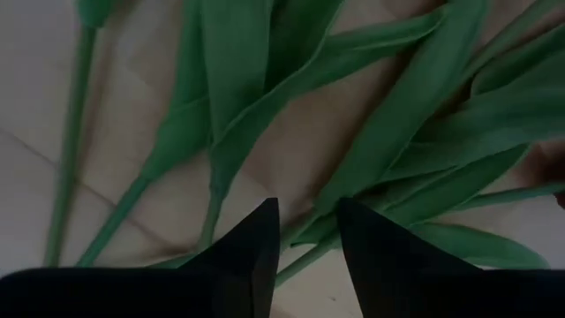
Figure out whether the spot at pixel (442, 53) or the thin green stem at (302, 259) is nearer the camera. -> the spot at pixel (442, 53)
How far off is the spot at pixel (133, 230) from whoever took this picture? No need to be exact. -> roughly 116 mm
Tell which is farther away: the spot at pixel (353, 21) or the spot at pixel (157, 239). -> the spot at pixel (157, 239)
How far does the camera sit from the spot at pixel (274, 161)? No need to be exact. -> roughly 108 mm
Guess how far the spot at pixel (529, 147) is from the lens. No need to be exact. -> roughly 103 mm
